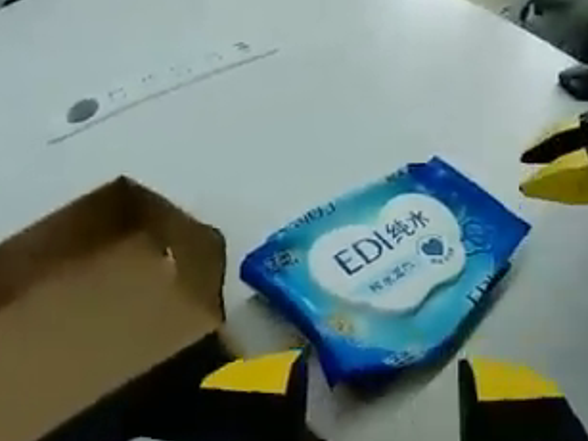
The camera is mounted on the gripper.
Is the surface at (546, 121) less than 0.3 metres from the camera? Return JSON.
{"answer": false}

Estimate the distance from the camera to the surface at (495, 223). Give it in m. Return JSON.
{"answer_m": 0.265}

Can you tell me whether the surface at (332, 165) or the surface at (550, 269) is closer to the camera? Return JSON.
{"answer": "surface at (550, 269)"}

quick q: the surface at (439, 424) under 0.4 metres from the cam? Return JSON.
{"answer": true}

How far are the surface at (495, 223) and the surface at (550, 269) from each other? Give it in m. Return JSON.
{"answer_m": 0.073}

